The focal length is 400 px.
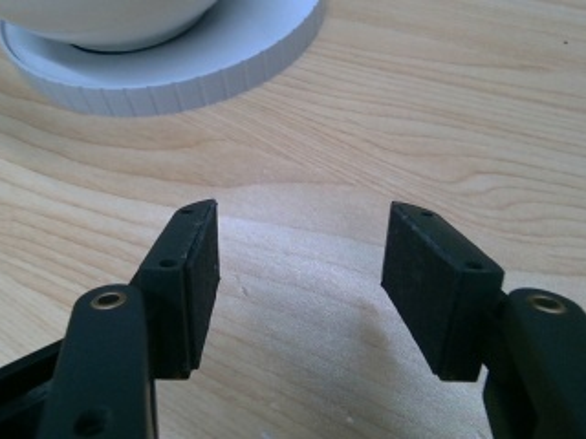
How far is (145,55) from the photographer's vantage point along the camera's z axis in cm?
17.0

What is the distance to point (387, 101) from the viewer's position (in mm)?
171

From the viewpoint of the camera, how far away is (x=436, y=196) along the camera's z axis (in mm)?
145

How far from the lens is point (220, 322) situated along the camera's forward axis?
121mm

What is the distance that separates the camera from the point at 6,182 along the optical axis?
0.152 meters

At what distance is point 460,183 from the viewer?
0.484 feet

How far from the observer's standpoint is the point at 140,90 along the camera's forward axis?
16.0cm

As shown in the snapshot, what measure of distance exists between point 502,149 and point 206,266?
126 mm

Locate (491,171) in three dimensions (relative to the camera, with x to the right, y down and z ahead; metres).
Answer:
(0.073, -0.018, 0.150)

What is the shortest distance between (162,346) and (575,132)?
6.68 inches

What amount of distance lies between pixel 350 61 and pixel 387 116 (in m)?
0.039

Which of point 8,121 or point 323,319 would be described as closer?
point 323,319

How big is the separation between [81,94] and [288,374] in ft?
0.465

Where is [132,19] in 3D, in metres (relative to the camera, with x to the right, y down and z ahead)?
(-0.058, -0.073, 0.140)

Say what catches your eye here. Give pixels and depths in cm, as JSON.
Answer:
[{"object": "bowl", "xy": [101, 22], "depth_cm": 13.7}, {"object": "stand", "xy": [184, 70], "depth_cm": 16.4}]

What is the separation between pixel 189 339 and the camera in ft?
0.249

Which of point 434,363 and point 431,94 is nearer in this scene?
point 434,363

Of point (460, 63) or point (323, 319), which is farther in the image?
point (460, 63)
